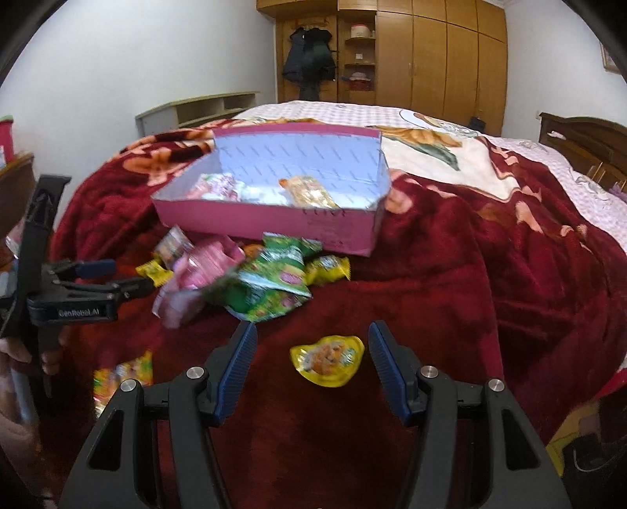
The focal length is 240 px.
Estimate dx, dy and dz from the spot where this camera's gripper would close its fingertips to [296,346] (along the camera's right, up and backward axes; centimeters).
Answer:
(-1.3, -2.1, -3.3)

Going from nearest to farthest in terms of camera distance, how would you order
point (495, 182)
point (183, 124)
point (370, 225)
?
point (370, 225), point (495, 182), point (183, 124)

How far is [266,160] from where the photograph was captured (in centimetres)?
36.1

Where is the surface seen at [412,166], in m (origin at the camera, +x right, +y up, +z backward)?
(0.208, 0.207, -0.457)

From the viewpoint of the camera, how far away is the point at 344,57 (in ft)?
7.612

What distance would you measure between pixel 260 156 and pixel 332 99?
3.221 m

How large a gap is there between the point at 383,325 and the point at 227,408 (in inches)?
2.85

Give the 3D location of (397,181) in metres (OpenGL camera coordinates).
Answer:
(0.122, 0.121, -0.325)

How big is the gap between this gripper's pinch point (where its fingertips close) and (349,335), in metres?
0.046

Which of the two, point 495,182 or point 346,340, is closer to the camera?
point 346,340

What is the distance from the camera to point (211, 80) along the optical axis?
163.7 centimetres

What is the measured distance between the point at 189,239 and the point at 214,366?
9.09 inches

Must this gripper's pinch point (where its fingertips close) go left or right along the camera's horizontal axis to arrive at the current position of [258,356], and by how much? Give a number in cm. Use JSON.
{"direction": "left", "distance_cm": 4.0}

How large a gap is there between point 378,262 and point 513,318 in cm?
15.0

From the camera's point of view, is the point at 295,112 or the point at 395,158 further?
the point at 295,112

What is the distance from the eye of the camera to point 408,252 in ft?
0.738

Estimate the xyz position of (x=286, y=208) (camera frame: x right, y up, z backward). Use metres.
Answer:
(-0.025, 0.050, -0.213)

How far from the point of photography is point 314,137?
31.3 centimetres

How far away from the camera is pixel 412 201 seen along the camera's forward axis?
0.916ft

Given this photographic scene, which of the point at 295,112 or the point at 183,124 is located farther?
the point at 183,124

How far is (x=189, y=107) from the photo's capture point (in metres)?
1.250

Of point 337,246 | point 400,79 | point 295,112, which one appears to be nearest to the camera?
point 337,246

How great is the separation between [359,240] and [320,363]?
12.0 cm

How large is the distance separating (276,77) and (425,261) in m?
3.744

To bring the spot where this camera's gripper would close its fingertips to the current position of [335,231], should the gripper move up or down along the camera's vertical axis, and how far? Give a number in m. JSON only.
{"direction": "up", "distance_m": 0.065}

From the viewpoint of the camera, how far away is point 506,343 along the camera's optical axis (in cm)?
15.5

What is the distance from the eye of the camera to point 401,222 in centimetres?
26.2
